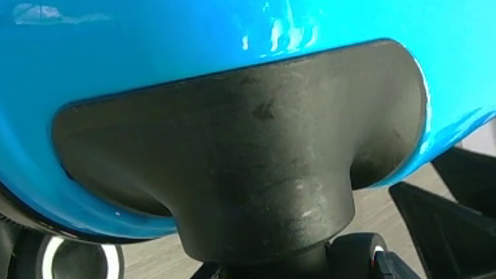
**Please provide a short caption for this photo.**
Close-up of a black fitting against a glossy blue surface

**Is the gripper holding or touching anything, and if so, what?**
It cannot be determined with certainty, as no gripper fingers are clearly identifiable in the view.

**Width of the thing near (254,172) greater than 6 cm? Answer yes or no.**
no

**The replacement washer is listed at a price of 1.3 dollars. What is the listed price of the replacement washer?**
The replacement washer is listed at 1.3 dollars.

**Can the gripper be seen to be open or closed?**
That is not clear.

